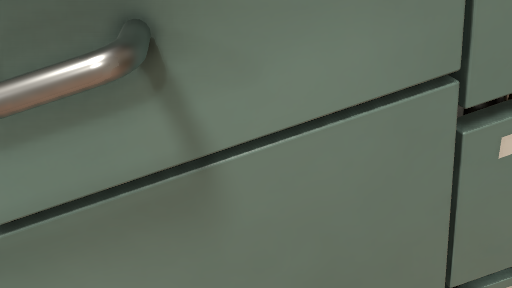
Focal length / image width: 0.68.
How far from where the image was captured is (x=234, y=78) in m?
0.17

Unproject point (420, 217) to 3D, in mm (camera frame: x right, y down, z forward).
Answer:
(121, 54, 258)

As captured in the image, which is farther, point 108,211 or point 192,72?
point 108,211

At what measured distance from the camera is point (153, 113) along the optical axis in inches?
6.91

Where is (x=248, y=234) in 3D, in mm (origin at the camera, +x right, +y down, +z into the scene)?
(-5, 60, 233)

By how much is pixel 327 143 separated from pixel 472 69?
91mm

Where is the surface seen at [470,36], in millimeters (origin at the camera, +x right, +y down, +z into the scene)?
(115, -58, 189)

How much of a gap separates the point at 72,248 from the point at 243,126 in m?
0.13

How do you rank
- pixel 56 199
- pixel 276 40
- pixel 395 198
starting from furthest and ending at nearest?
pixel 395 198 > pixel 56 199 > pixel 276 40

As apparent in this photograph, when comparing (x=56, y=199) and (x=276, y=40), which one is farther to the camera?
(x=56, y=199)

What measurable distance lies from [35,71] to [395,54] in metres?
0.16

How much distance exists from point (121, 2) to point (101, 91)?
42mm

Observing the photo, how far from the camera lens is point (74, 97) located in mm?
164

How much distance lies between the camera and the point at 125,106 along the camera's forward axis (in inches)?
6.73

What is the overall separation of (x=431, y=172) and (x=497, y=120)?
0.05 meters

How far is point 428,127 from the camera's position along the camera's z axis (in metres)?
0.21

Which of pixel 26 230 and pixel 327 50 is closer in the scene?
pixel 327 50

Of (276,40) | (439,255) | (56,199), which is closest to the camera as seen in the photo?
(276,40)

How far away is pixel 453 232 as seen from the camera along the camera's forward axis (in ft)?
0.91

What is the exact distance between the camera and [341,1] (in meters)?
0.17

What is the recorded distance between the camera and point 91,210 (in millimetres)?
198

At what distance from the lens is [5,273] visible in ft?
0.69

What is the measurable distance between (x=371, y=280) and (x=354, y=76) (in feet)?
0.60
